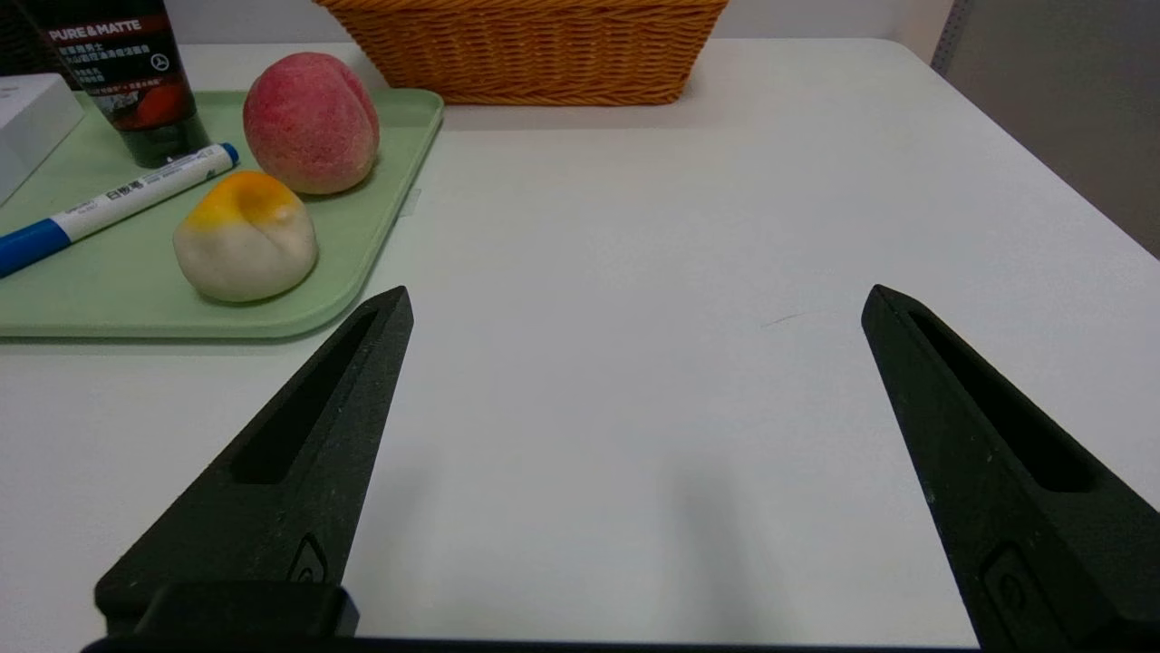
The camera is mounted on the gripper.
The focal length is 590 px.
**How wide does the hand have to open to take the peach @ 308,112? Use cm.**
approx. 7.0 cm

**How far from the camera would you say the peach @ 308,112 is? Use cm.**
approx. 31.0 cm

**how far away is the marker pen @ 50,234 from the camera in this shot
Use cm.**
approx. 30.7 cm

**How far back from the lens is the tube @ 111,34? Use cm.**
approx. 33.6 cm

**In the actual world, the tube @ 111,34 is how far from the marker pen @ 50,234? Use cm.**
approx. 12.3 cm

